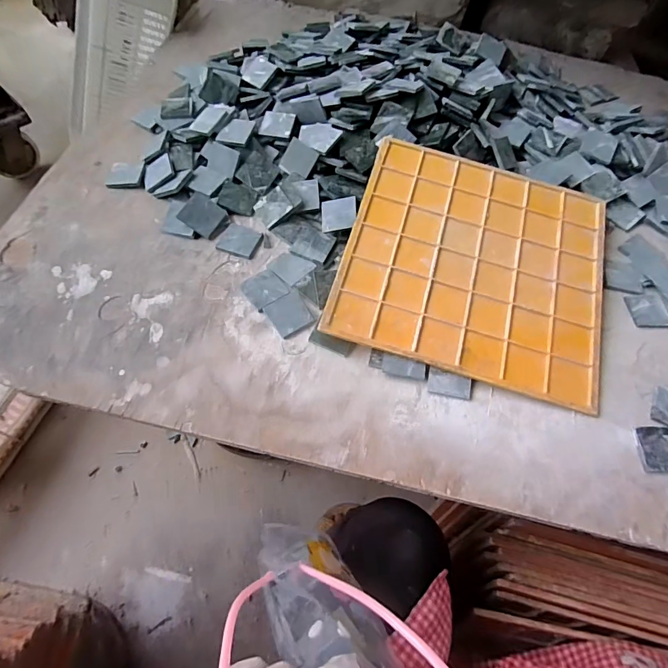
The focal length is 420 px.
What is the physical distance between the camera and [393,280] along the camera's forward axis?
51.6 centimetres

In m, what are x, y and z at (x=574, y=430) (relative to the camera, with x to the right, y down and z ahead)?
(0.265, 0.106, 0.463)

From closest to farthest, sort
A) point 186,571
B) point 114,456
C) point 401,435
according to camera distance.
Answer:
point 401,435 < point 186,571 < point 114,456

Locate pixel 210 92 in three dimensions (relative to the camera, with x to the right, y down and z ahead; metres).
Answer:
(-0.203, -0.396, 0.691)

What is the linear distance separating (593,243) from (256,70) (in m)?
0.595

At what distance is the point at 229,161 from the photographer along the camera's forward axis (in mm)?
618

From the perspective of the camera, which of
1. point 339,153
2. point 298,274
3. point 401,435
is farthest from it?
point 339,153

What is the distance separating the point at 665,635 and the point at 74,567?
934 millimetres

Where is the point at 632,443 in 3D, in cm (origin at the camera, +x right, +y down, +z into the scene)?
(32.4, 11.9, 45.8)

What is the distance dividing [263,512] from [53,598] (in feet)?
1.430

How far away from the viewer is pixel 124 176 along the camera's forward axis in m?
0.620

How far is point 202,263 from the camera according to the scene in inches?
22.11

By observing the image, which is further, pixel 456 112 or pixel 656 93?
pixel 656 93

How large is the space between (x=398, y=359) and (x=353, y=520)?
0.190 m

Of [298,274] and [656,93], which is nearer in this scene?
[298,274]

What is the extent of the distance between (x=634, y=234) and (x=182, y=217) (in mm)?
640

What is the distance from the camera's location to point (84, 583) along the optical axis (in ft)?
2.584

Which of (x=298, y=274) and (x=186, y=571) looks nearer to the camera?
(x=298, y=274)

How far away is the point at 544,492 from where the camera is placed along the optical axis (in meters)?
0.432

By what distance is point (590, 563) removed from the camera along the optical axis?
534mm

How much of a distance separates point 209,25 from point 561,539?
1.056 m

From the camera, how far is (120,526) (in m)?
0.849

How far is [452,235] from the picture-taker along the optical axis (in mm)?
547
